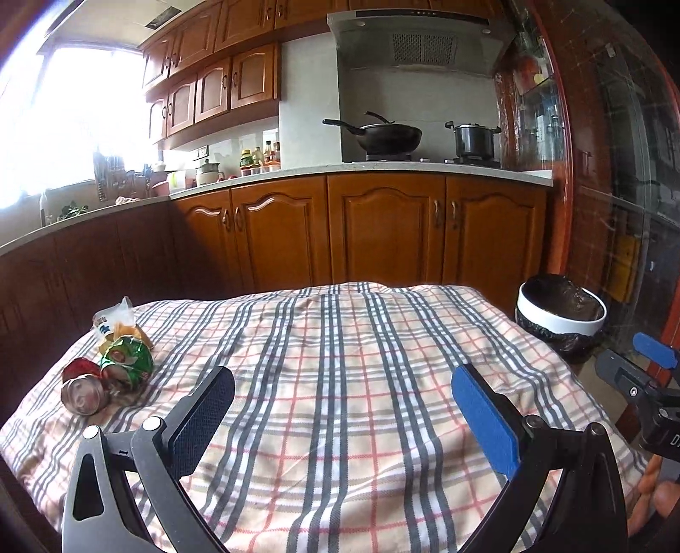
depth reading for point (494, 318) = 37.8 cm
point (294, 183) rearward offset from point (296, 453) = 79.2 cm
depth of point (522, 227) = 85.2 cm
